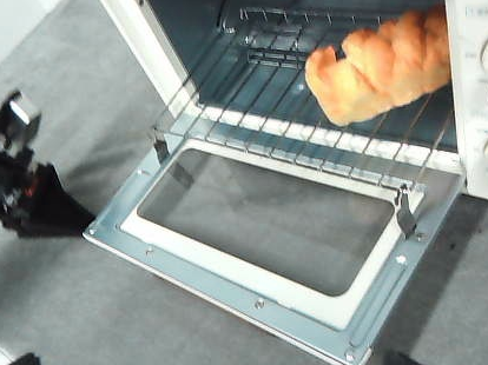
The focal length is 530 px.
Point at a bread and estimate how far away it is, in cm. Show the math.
Location: (396, 62)
Endpoints: (369, 30), (399, 105)
Size in the image = √((399 − 369)² + (105 − 30)²) = 81 px
Physical size ≈ 5.6 cm
Depth = focal length × physical size / size in the image = 530 × 5.6 / 81 = 36.6 cm
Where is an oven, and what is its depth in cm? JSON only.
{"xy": [297, 219], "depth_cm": 46.9}
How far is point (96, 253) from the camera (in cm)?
54.5
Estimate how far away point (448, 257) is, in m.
0.395
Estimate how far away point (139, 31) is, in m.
0.470
